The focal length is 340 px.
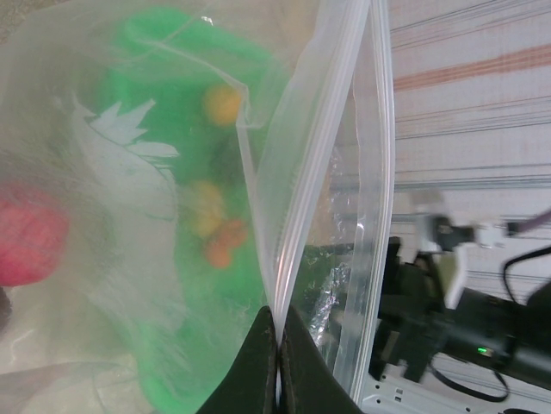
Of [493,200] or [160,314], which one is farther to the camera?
[493,200]

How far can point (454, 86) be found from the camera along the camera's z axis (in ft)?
2.22

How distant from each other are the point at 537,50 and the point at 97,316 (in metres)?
0.80

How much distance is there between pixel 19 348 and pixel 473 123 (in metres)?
0.78

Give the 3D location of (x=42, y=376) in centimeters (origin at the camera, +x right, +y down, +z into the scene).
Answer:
(-19.8, 14.8, 28.6)

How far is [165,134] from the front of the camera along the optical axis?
0.33 metres

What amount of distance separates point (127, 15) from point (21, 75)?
104 millimetres

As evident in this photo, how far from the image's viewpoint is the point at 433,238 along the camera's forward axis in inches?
9.45

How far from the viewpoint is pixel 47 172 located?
0.957 feet

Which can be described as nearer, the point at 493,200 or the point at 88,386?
the point at 88,386

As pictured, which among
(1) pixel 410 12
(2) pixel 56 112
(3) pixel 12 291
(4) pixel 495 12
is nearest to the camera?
(3) pixel 12 291

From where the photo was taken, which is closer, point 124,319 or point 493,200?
point 124,319

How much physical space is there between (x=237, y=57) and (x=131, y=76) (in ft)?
0.34

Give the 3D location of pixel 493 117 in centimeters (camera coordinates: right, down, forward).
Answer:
(43.0, -16.9, 64.4)

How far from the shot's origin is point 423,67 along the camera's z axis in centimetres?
70.4

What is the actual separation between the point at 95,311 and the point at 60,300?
0.03 meters

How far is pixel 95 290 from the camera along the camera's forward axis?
29.9cm

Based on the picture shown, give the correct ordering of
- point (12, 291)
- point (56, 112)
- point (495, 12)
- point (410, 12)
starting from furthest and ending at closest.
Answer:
point (410, 12), point (495, 12), point (56, 112), point (12, 291)

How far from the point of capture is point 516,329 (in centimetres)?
24.8

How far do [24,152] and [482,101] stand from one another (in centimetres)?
74.2

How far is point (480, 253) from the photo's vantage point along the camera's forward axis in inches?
26.64

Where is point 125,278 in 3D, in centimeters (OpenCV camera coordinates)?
(-13.4, 6.7, 30.5)

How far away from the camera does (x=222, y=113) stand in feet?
1.11
